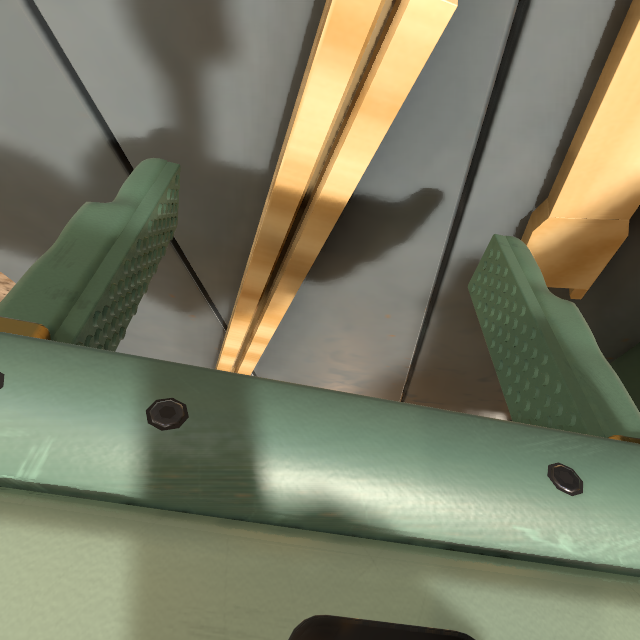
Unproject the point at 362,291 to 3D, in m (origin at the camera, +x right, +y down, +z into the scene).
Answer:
(0.024, -0.016, 0.291)

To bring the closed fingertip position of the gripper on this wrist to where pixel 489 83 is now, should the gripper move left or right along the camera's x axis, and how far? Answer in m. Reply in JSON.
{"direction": "right", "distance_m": 0.047}

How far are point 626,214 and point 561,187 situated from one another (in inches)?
1.14

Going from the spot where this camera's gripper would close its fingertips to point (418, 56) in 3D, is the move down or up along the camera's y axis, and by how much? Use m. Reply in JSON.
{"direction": "up", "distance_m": 0.039}

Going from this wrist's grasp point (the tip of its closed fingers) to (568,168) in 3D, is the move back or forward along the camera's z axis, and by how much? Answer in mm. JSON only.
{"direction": "forward", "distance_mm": 22}

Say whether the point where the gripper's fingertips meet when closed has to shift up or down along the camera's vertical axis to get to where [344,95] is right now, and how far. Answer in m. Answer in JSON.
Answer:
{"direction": "up", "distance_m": 0.036}

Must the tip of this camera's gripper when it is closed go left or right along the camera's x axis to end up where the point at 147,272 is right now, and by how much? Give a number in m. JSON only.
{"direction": "left", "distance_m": 0.045}

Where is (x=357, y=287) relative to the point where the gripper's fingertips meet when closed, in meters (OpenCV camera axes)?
(0.017, 0.008, 0.137)

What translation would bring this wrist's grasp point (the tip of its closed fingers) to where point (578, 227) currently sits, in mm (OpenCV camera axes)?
(95, -9, 46)

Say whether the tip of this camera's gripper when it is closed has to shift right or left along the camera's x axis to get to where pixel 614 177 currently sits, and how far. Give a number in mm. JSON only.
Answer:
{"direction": "right", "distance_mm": 93}

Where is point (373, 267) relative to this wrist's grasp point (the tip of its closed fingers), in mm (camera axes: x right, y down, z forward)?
(23, -1, 115)

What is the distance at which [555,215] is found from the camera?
0.192 metres

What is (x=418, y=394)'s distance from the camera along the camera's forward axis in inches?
18.25

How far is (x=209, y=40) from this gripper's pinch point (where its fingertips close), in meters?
0.069

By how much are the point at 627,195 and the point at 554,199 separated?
2.3 cm

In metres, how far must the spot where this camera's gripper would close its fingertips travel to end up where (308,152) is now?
0.032

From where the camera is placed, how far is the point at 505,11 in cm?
13.4

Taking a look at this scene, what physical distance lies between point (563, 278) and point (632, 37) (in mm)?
122

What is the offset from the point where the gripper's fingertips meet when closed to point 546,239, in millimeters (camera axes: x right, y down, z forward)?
(87, -6, 56)

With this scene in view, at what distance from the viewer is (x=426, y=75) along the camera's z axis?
0.508ft
